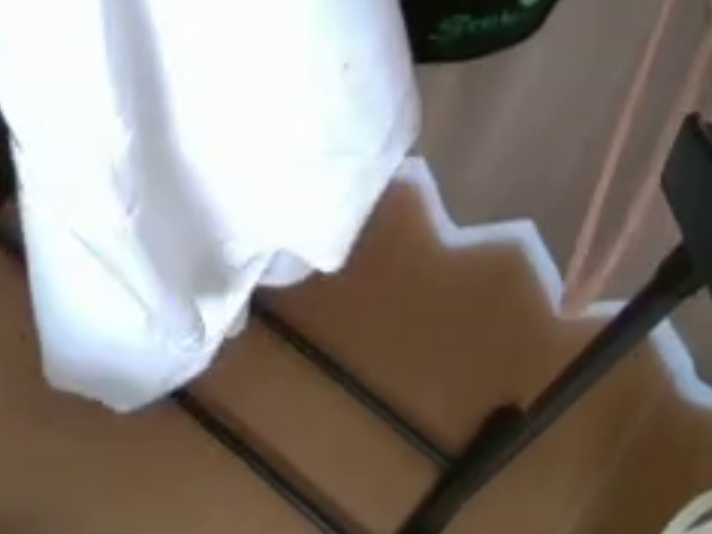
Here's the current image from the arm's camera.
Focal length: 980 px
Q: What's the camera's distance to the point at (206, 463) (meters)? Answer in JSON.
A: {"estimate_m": 1.232}
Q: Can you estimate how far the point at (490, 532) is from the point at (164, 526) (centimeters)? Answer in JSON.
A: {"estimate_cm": 39.5}
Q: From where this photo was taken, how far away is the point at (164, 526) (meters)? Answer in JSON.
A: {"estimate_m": 1.192}
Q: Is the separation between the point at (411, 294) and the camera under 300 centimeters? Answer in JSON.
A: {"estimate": true}
